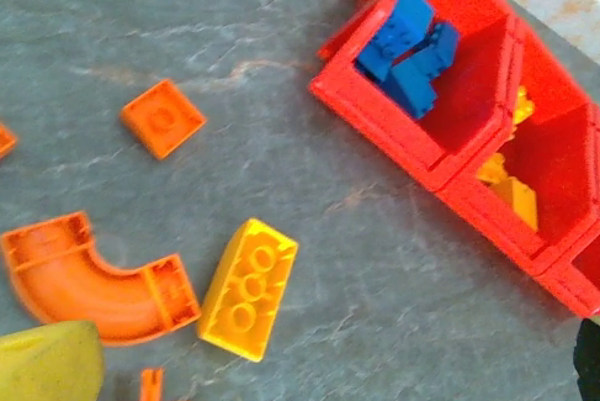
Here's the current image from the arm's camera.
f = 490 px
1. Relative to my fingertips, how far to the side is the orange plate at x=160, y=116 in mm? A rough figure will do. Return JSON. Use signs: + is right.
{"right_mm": -93}
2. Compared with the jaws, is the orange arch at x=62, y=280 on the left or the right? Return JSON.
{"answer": "left"}
